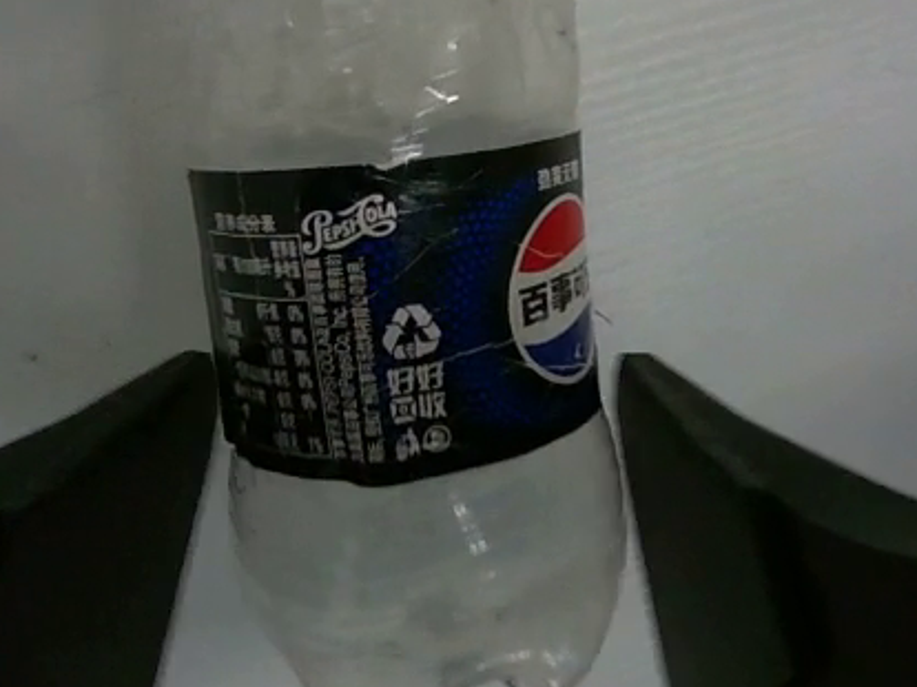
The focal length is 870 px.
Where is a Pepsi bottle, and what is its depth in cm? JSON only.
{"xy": [388, 162], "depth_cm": 10.1}
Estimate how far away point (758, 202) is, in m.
0.17
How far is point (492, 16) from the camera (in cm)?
10.7
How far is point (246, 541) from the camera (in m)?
0.13
